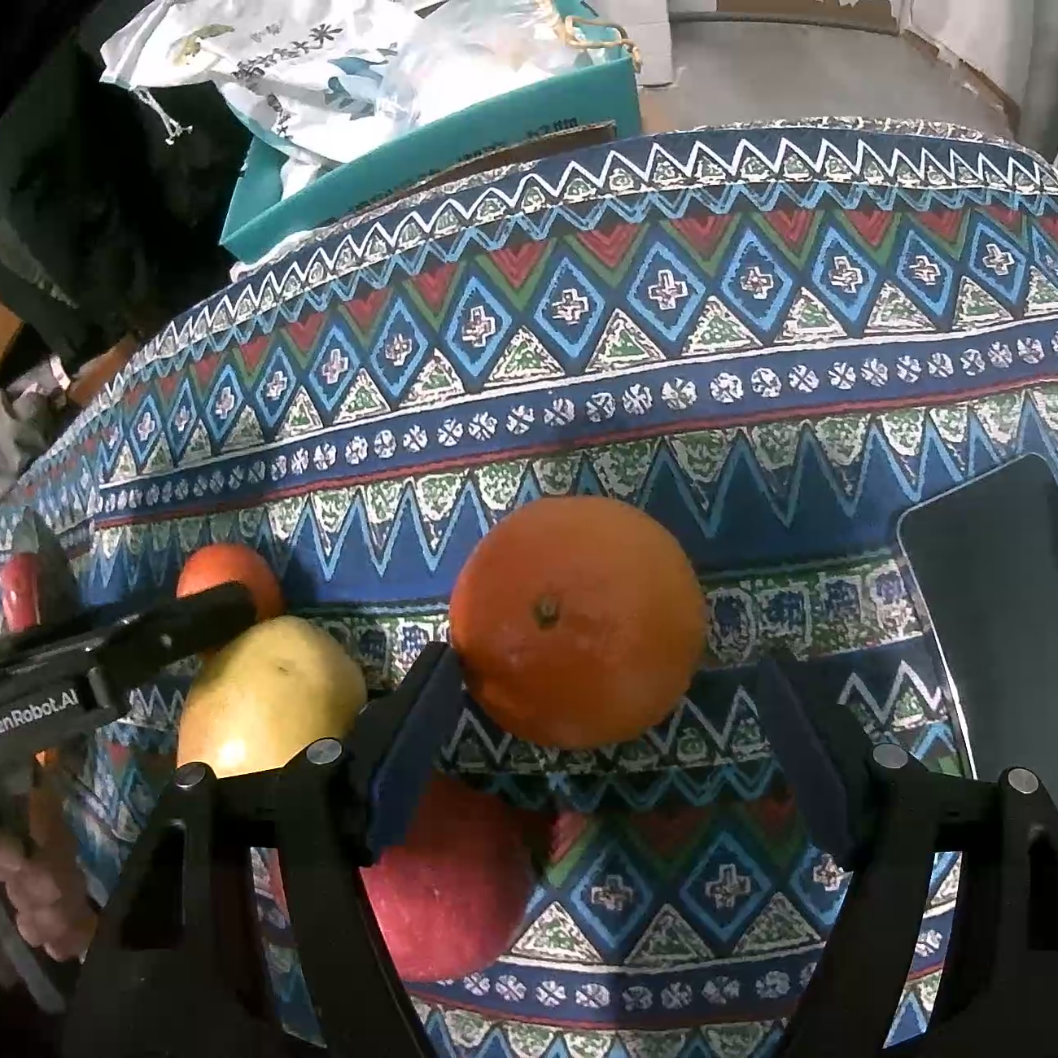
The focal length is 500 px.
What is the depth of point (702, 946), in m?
0.116
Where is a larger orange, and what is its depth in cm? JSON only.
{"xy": [579, 615], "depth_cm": 10.4}
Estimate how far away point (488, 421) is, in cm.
17.6
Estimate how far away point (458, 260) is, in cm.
17.5
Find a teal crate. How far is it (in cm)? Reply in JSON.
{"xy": [596, 93], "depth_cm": 25.6}
